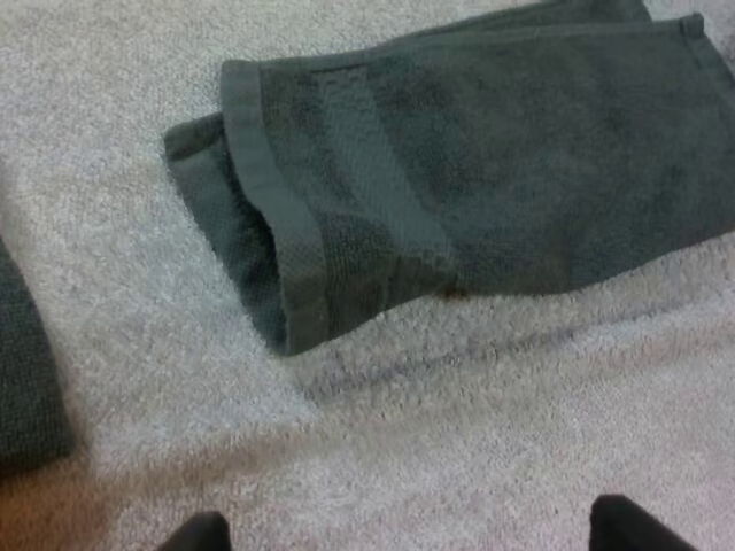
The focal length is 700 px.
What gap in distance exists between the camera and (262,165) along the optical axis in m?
0.326

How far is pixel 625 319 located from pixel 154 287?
241 millimetres

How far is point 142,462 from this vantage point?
0.925ft

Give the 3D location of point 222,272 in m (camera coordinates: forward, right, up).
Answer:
(0.312, -0.071, 0.007)

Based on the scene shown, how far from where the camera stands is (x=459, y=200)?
353 millimetres

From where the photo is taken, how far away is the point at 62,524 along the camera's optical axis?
0.884ft

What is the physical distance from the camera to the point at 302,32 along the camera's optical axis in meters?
0.357

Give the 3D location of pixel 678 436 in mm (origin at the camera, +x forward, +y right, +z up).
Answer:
(373, 157, -79)

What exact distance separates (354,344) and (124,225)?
0.113m

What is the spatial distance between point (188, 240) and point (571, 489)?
0.711 ft

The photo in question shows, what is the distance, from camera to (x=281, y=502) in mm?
296

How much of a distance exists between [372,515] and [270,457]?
0.172ft

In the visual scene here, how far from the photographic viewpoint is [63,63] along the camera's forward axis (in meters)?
0.311

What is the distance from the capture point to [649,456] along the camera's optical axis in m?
0.364

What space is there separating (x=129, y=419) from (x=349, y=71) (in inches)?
7.77

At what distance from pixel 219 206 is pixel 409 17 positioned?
0.511ft

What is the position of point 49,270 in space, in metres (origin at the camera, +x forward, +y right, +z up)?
(0.289, -0.136, 0.007)

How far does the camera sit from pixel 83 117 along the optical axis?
12.13 inches
